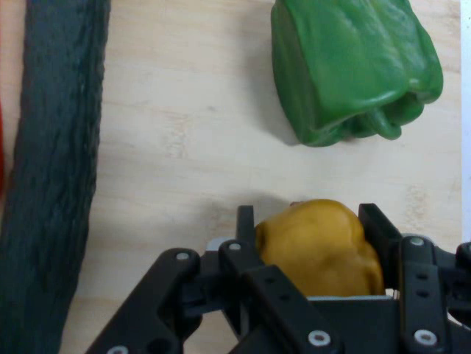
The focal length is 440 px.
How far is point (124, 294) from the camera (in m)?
0.217
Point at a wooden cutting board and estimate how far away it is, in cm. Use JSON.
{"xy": [184, 147], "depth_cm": 23.5}
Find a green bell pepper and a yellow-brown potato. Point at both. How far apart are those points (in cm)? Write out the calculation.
Green bell pepper: at (354, 71), depth ≈ 19.5 cm
Yellow-brown potato: at (316, 246), depth ≈ 16.7 cm
Offset in the image plane ≈ 7.5 cm
Depth offset = 19.5 - 16.7 = 2.8 cm
Straight-line distance = sqrt(offset in the image plane^2 + depth offset^2) = sqrt(7.5^2 + 2.8^2) = 8.0 cm
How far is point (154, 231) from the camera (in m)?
0.225
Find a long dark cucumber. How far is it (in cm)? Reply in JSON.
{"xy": [48, 177], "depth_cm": 18.6}
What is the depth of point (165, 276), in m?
0.130
